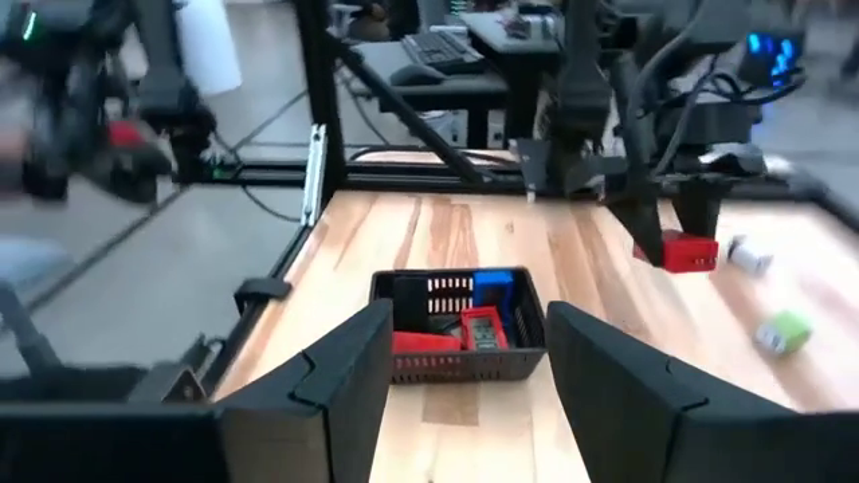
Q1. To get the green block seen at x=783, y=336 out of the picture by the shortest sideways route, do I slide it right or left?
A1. right

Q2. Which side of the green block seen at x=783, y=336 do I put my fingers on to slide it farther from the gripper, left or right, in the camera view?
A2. left

